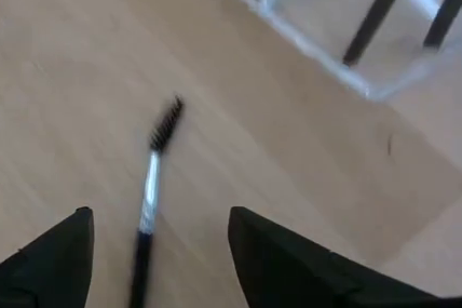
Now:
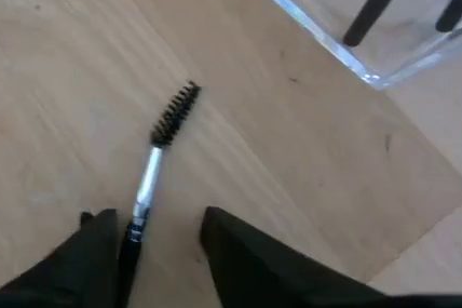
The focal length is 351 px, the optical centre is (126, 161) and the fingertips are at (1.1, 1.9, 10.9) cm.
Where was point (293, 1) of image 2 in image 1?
[297, 31]
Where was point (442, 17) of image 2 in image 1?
[428, 36]
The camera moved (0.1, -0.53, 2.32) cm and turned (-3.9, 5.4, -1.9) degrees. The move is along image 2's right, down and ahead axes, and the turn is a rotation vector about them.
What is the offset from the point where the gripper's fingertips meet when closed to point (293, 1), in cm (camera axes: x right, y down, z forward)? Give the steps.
Match in image 1: (297, 31)
Lens distortion: small
Without the rotation = (297, 31) rotated by (3.9, -5.4, 1.9) degrees = (266, 14)
Disparity in x = 266 - 293 = -27 px
Pixels from centre = 266 - 126 = 140 px
Depth = (focal length × move right - pixels from centre × move ahead) / disparity = (351 × 0.1 - 140 × 2.32) / (-27) = (35.1 - 324.8) / (-27) = -289.7 / (-27) = 10.7 cm
Right of the camera = (x - centre x) × depth / focal length = (293 - 126) × 10.7 / 351 = 5.1 cm
Down from the camera = (y - centre y) × depth / focal length = (1 - 161) × 10.7 / 351 = -4.9 cm
Offset = (right, down, depth) - fingertips = (5.1, -4.9, 10.7) - (1.1, 1.9, 10.9) = (4.0, -6.8, -0.2) cm
Between the fingers? no
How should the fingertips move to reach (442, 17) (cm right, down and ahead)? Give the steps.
Match in image 1: (428, 36)
Lens distortion: small
Without the rotation = (428, 36) rotated by (3.9, -5.4, 1.9) degrees = (385, 28)
Disparity in x = 385 - 442 = -57 px
Pixels from centre = 385 - 126 = 259 px
Depth = (focal length × move right - pixels from centre × move ahead) / disparity = (351 × 0.1 - 259 × 2.32) / (-57) = (35.1 - 600.88) / (-57) = -565.78 / (-57) = 9.9 cm
Right of the camera = (x - centre x) × depth / focal length = (442 - 126) × 9.9 / 351 = 8.9 cm
Down from the camera = (y - centre y) × depth / focal length = (17 - 161) × 9.9 / 351 = -4.1 cm
Offset = (right, down, depth) - fingertips = (8.9, -4.1, 9.9) - (1.1, 1.9, 10.9) = (7.8, -6.0, -1.0) cm
Between the fingers? no
